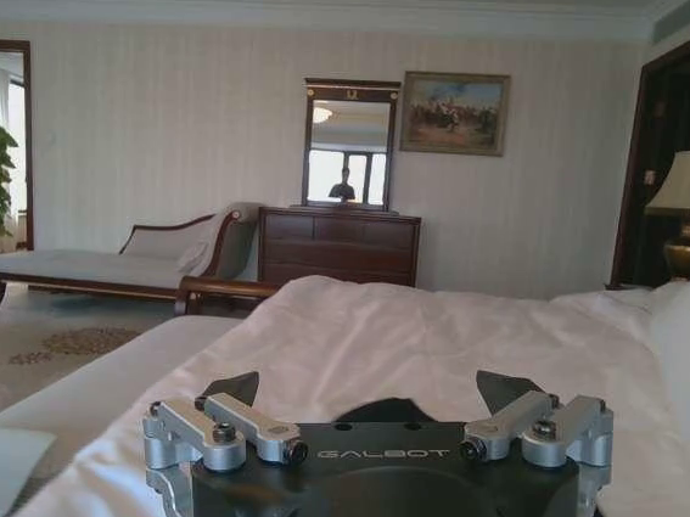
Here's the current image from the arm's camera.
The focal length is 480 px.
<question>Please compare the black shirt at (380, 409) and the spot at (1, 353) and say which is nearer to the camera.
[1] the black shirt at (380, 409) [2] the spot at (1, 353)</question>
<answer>1</answer>
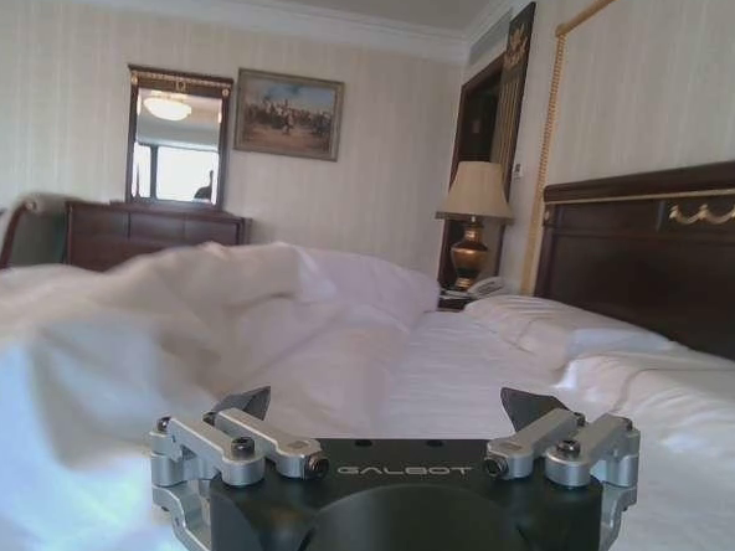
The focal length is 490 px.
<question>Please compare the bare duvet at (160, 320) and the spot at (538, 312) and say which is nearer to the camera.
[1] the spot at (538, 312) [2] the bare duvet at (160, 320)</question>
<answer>2</answer>
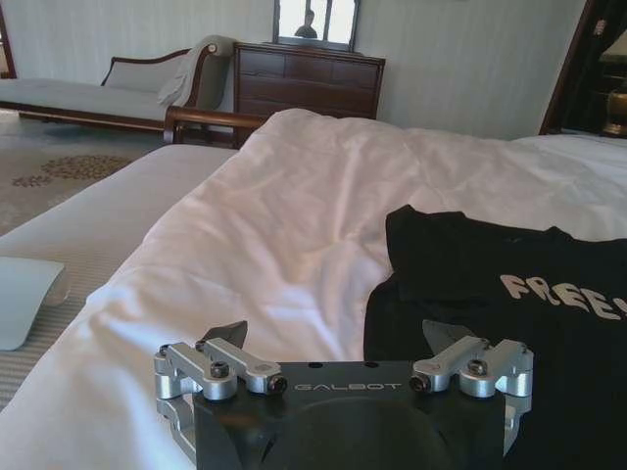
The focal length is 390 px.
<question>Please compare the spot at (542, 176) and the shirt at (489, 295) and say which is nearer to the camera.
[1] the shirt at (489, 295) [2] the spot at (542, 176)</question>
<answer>1</answer>
